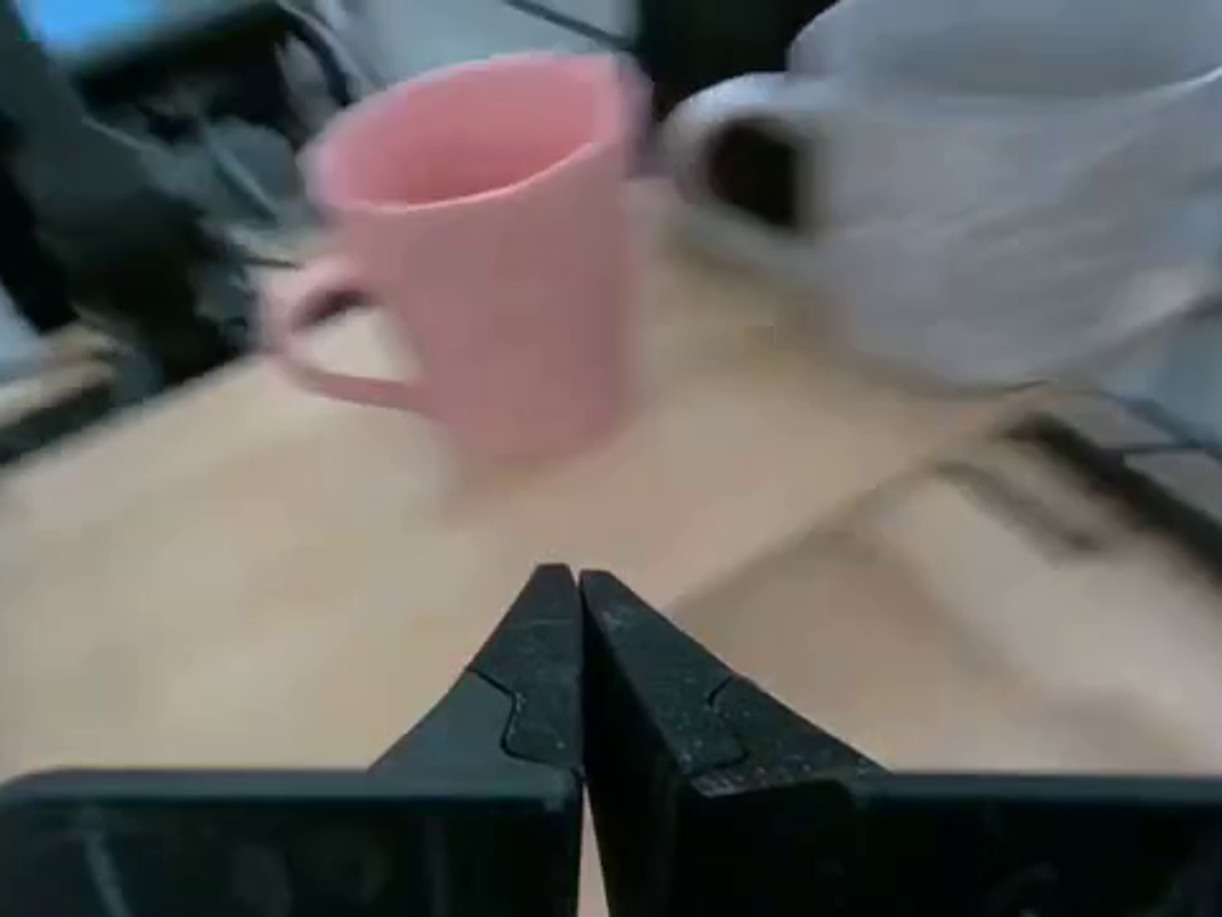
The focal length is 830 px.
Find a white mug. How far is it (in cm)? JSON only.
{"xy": [1001, 126], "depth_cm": 18.8}
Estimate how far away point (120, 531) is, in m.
0.290
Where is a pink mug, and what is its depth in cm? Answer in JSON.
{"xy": [484, 245], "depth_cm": 20.1}
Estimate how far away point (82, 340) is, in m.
0.668
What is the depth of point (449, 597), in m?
0.244
